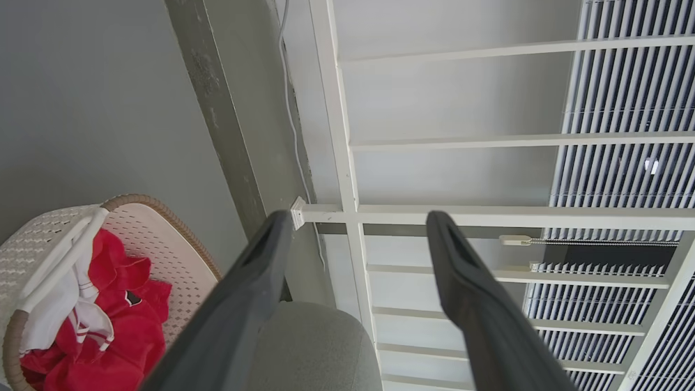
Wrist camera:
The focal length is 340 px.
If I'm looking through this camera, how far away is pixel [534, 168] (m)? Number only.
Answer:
0.998
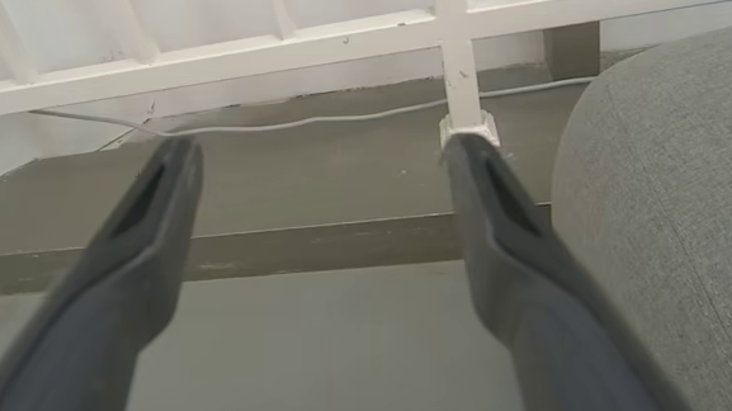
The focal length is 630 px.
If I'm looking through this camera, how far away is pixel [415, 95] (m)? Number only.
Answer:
0.940
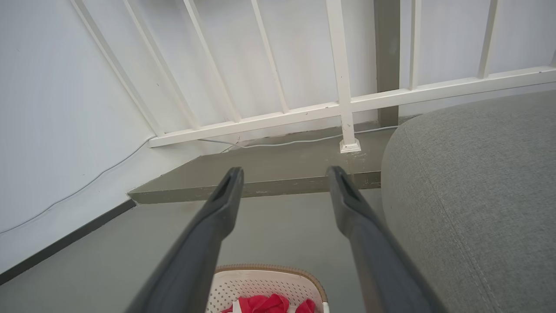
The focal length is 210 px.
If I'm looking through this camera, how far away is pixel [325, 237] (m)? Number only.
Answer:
0.600
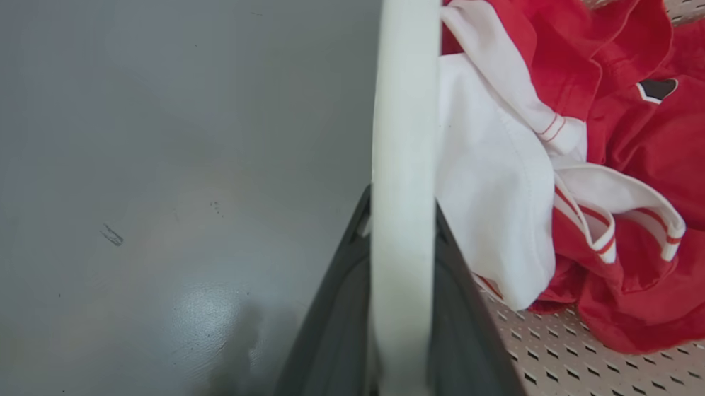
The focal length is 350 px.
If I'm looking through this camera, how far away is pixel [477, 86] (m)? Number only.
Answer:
0.140
